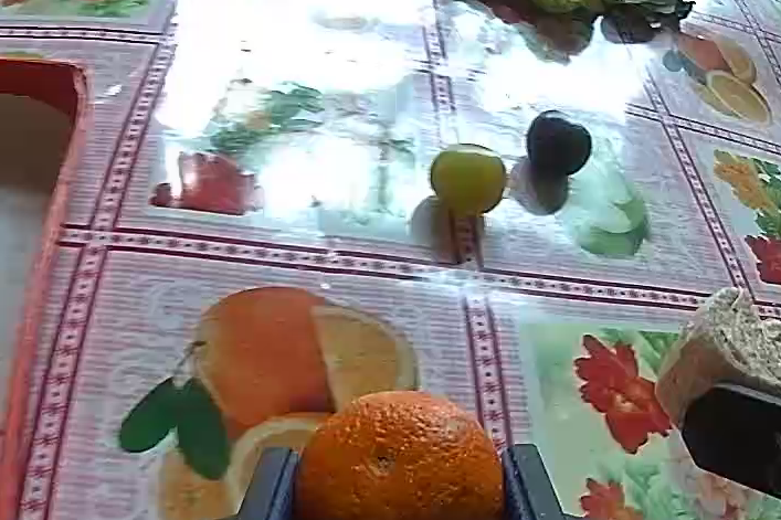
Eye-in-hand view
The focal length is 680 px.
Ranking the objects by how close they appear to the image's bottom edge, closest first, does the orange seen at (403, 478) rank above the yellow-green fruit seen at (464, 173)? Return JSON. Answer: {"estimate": "yes"}
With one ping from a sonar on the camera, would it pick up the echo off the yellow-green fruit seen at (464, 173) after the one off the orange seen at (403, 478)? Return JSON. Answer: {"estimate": "yes"}
